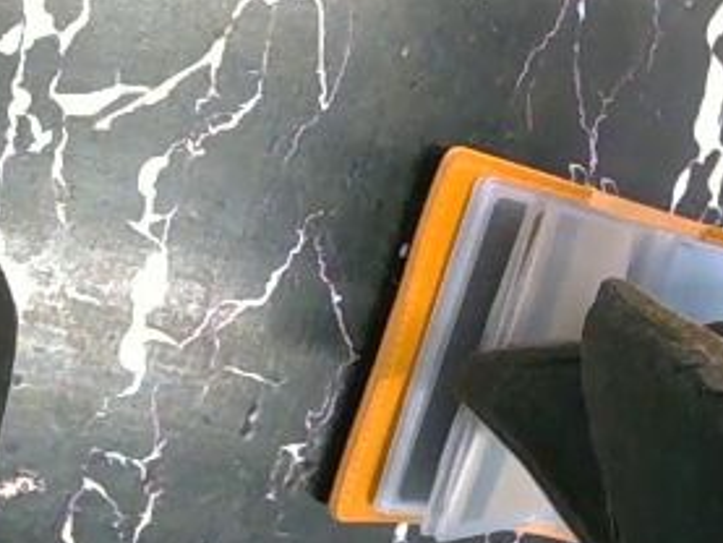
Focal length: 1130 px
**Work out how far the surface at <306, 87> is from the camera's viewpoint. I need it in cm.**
27.7 cm

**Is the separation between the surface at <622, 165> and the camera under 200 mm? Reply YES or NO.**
NO

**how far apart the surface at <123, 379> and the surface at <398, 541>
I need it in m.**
0.100 m

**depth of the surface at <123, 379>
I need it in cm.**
27.2 cm

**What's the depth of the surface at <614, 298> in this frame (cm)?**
14.2 cm

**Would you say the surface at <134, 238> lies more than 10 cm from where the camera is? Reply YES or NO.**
YES

